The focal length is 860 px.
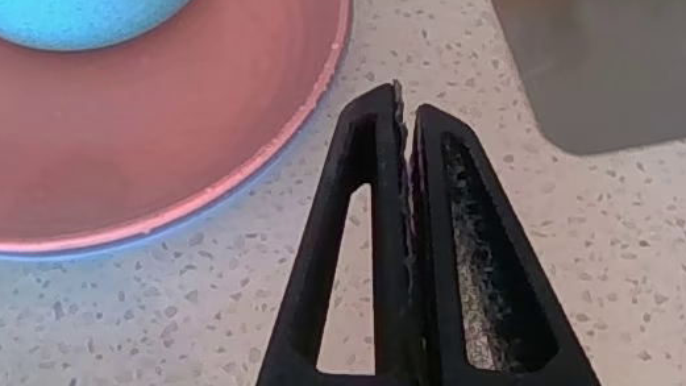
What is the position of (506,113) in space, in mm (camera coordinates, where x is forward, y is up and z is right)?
(299, 28, 57)

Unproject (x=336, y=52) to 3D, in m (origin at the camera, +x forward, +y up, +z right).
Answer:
(0.269, 0.045, -0.002)

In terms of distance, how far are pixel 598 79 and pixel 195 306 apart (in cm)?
37.9

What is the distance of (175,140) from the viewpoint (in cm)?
29.0

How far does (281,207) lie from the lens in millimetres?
291

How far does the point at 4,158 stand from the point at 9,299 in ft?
0.15

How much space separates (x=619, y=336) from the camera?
0.872 feet

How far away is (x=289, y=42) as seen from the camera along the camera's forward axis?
0.967ft

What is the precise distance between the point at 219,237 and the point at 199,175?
23mm

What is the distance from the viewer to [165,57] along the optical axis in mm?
308

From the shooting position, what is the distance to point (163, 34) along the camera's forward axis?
31.3cm

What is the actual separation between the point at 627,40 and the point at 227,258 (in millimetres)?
401

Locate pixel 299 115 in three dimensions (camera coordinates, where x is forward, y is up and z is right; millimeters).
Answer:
(256, 24, -13)

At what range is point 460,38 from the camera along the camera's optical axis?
0.31 m

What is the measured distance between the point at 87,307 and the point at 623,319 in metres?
0.17

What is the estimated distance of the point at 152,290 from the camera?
11.17 inches

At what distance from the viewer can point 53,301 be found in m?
0.28
